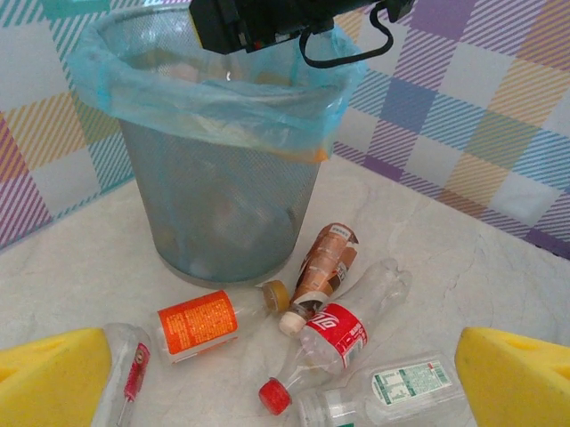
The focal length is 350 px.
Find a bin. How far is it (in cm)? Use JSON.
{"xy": [226, 133], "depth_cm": 26.3}
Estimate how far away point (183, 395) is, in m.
0.366
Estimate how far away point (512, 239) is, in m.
0.606
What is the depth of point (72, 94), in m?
0.480
